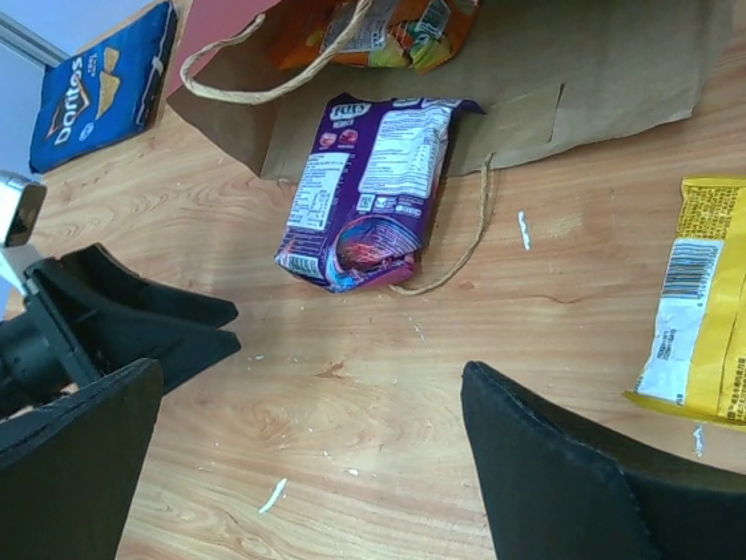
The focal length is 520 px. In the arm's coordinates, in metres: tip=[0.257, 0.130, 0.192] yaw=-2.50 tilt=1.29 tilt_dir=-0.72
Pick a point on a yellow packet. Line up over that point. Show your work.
Yellow packet: at (712, 303)
Where the gripper would land: (506, 435)
Offset right in the image: about 0.106 m
Offset up in the image: about 0.048 m
Image right, in the arm's axes = (cos(yaw), sin(yaw)) = (cos(-2.50), sin(-2.50)) = (-0.801, -0.598)
Image up, in the arm's axes = (-sin(yaw), cos(yaw)) = (0.598, -0.801)
Move = offset right * image right + offset up * image up = 0.106 * (-0.801, -0.598) + 0.048 * (0.598, -0.801) = (-0.056, -0.102) m
Target = tip + move = (0.257, 0.130) + (-0.056, -0.102) = (0.201, 0.028) m
Length of the move = sqrt((-0.056)^2 + (-0.102)^2) = 0.116 m
Lined up already (within 0.02 m)? 0.116 >= 0.02, so no
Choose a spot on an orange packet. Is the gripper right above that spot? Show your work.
Orange packet: at (395, 24)
Where the gripper would land: (506, 435)
Offset right in the image: about -0.031 m
Offset up in the image: about 0.283 m
Image right, in the arm's axes = (cos(yaw), sin(yaw)) = (cos(-2.50), sin(-2.50)) = (-0.801, -0.598)
Image up, in the arm's axes = (-sin(yaw), cos(yaw)) = (0.598, -0.801)
Move = offset right * image right + offset up * image up = -0.031 * (-0.801, -0.598) + 0.283 * (0.598, -0.801) = (0.194, -0.208) m
Target = tip + move = (0.257, 0.130) + (0.194, -0.208) = (0.451, -0.078) m
Length of the move = sqrt(0.194^2 + (-0.208)^2) = 0.284 m
Lined up (within 0.02 m)? 0.284 >= 0.02, so no
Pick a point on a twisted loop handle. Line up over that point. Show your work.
Twisted loop handle: at (478, 237)
Where the gripper would land: (506, 435)
Offset right in the image: about -0.003 m
Offset up in the image: about 0.123 m
Image right, in the arm's axes = (cos(yaw), sin(yaw)) = (cos(-2.50), sin(-2.50)) = (-0.801, -0.598)
Image up, in the arm's axes = (-sin(yaw), cos(yaw)) = (0.598, -0.801)
Move = offset right * image right + offset up * image up = -0.003 * (-0.801, -0.598) + 0.123 * (0.598, -0.801) = (0.076, -0.097) m
Target = tip + move = (0.257, 0.130) + (0.076, -0.097) = (0.333, 0.033) m
Length of the move = sqrt(0.076^2 + (-0.097)^2) = 0.123 m
Lined up already (within 0.02 m)? 0.123 >= 0.02, so no
